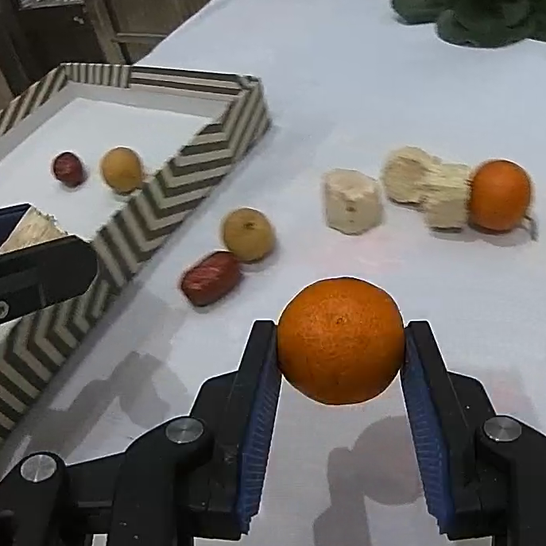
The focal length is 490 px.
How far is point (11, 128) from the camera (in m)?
0.342
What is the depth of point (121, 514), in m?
0.057
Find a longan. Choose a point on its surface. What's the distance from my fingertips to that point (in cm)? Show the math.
Where the fingertips would meet: pixel (336, 348), depth ~ 12.9 cm
Longan: pixel (247, 233), depth ~ 21.7 cm
Ahead = object depth - fingertip depth = 21.7 - 12.9 = 8.8 cm
Right of the fingertips ~ -3.9 cm
Down from the fingertips ~ -2.8 cm
Straight-line distance = sqrt(ahead**2 + right**2 + down**2) = sqrt(8.8**2 + (-3.9)**2 + (-2.8)**2) = 10.0 cm
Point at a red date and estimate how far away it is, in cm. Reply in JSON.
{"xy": [211, 278], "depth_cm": 20.8}
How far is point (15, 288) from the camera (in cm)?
11.0
